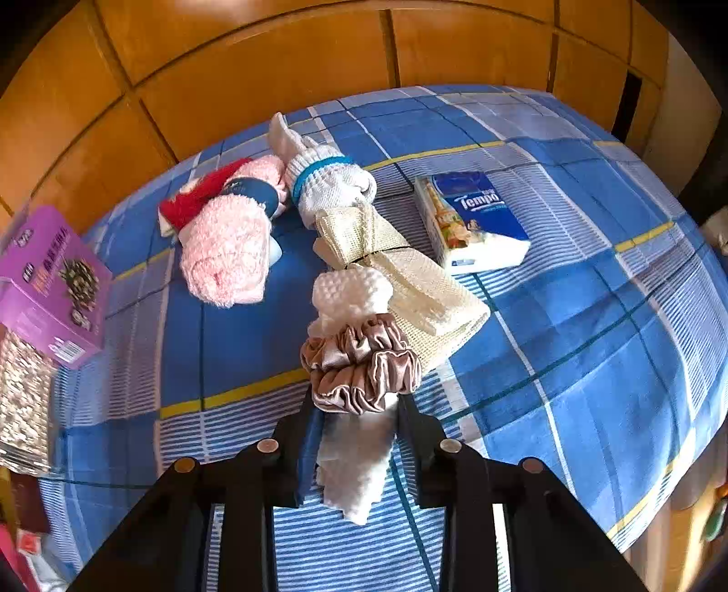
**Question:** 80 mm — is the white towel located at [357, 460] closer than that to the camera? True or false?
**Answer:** False

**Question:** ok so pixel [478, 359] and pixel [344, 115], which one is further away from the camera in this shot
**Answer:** Pixel [344, 115]

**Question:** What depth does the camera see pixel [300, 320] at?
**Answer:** 155 mm

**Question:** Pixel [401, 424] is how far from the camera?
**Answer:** 94 mm

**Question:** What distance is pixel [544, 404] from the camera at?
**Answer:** 109 mm

